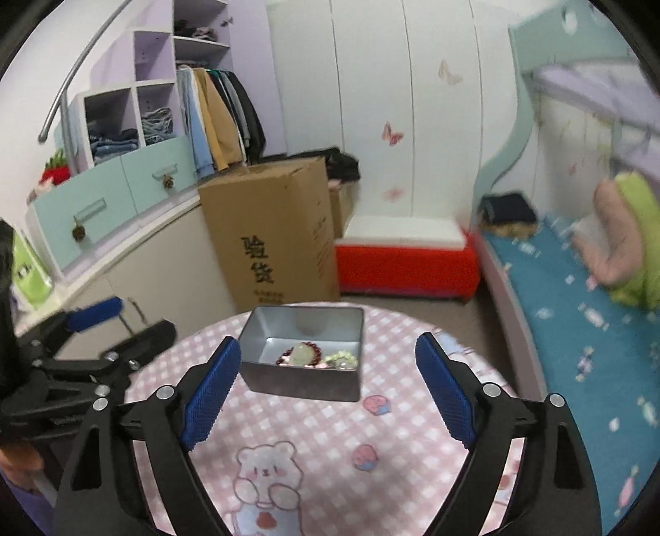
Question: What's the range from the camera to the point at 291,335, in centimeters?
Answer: around 35.8 centimetres

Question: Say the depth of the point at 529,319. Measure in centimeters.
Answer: around 65.2 centimetres

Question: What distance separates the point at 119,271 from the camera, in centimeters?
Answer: around 60.8 centimetres

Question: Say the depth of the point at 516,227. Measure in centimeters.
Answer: around 103.9 centimetres

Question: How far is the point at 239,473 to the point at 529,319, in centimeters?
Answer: around 91.0 centimetres

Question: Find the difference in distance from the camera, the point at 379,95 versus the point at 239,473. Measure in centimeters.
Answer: around 92.4 centimetres

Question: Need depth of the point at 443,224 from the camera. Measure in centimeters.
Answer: around 135.7 centimetres

